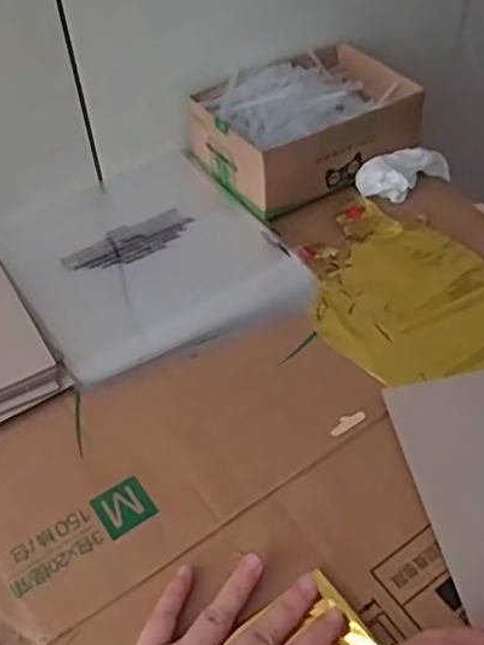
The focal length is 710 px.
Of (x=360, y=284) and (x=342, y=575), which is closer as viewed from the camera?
(x=342, y=575)

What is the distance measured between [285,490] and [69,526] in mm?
139

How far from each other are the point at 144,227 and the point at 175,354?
0.147 meters

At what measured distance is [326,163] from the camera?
24.42 inches

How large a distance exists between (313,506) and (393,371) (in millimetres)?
125

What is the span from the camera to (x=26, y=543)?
442 mm

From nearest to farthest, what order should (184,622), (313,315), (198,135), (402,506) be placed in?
1. (184,622)
2. (402,506)
3. (313,315)
4. (198,135)

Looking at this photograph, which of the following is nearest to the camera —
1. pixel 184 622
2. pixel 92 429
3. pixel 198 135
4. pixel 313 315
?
pixel 184 622

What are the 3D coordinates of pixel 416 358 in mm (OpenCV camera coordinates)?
(129, 26, 522)

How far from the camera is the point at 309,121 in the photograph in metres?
0.610

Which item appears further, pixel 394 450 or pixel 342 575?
pixel 394 450

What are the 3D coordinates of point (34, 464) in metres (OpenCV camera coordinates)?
(-0.141, 0.097, 0.479)

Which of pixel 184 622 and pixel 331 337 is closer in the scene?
pixel 184 622

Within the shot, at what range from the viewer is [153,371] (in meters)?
0.529

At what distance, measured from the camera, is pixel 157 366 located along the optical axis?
533mm

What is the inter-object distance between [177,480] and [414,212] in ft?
1.065

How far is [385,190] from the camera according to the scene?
0.638 meters

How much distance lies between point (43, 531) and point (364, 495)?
20.5 cm

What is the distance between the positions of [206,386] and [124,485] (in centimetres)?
9.4

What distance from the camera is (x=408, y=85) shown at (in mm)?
644

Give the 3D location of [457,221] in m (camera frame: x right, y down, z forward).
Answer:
(0.190, -0.089, 0.622)

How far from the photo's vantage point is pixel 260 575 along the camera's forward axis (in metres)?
0.407

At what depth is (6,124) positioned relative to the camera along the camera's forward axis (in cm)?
70.5
